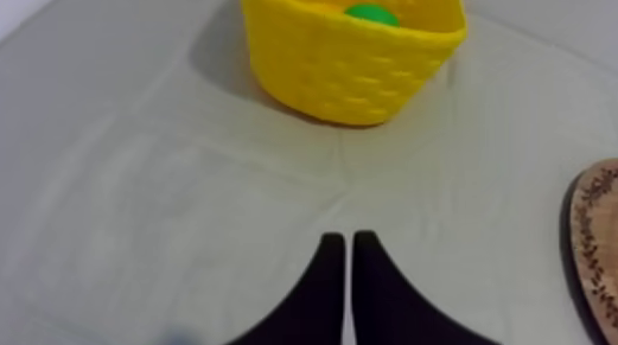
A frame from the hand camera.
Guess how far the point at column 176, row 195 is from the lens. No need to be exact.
about 0.34 m
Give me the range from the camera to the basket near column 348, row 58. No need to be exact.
about 0.34 m
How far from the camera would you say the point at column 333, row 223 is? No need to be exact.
about 0.35 m
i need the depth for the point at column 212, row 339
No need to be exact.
about 0.27 m
